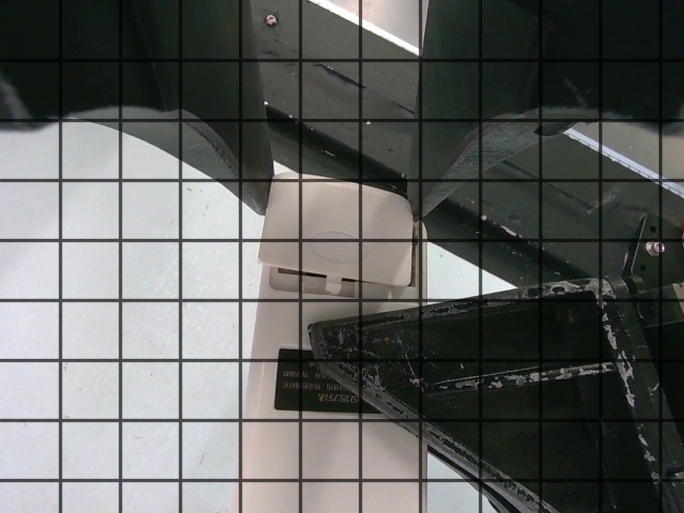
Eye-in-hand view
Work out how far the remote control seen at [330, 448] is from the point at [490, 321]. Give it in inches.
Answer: Approx. 2.3 inches.
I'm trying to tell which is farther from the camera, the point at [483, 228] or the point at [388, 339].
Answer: The point at [483, 228].
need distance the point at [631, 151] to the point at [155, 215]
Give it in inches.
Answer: Approx. 17.2 inches.
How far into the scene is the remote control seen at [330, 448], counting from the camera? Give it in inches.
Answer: Approx. 4.5 inches.
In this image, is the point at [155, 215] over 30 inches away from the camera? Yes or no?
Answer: No.
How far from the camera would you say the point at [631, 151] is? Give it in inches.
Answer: Approx. 15.7 inches.
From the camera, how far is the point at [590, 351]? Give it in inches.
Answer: Approx. 4.5 inches.
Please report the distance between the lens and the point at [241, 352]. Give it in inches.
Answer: Approx. 12.1 inches.
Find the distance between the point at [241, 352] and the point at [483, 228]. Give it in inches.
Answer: Approx. 8.9 inches.
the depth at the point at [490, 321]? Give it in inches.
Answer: Approx. 4.8 inches.
